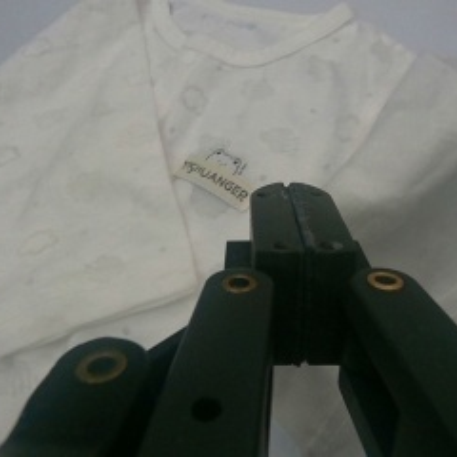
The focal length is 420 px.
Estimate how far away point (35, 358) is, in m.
0.17
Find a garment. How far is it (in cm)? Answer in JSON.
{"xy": [39, 242], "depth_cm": 18.9}
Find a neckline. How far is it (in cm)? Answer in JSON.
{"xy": [326, 23], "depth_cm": 21.9}
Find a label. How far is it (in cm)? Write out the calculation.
Position in the image: (210, 170)
Edge pixels: (210, 192), (230, 155)
Span in the image = √((230 − 210)² + (192 − 155)²) = 42 px
Physical span ≈ 2.0 cm
Depth = focal length × physical span / span in the image = 420 × 2.0 / 42 = 20.0 cm
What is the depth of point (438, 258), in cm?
13.7
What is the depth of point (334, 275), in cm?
8.3
